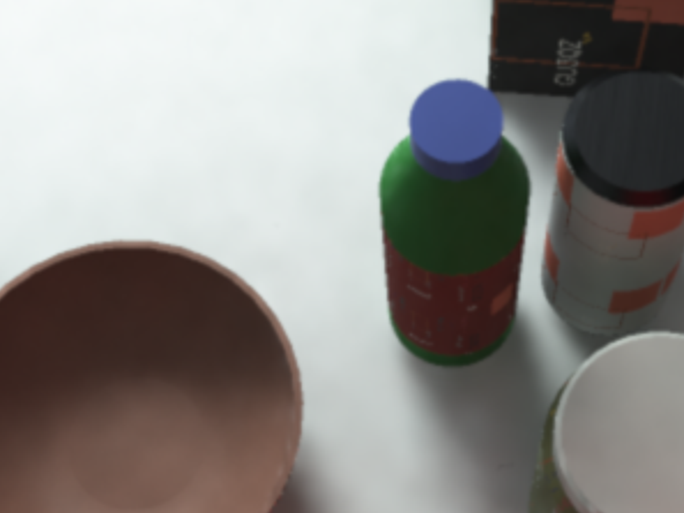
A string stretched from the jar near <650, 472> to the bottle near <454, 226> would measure 10.3 cm.
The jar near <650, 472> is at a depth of 52.9 cm.
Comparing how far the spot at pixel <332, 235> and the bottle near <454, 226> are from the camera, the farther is the spot at pixel <332, 235>.
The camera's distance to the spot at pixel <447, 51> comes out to 72.5 cm.
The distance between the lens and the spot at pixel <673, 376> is 54.1 cm.
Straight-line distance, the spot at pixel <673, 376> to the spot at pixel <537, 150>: 18.5 cm.
